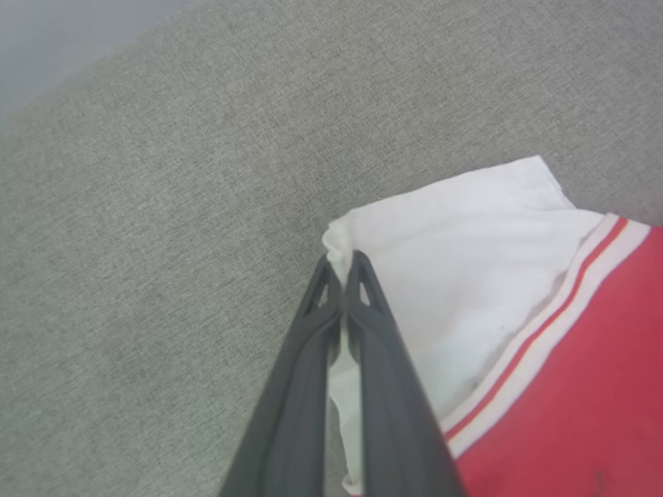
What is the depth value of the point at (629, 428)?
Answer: 13.7 cm
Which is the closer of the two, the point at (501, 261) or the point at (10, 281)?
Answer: The point at (501, 261)
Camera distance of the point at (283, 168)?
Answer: 16.5 cm
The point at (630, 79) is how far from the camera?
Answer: 15.7 cm
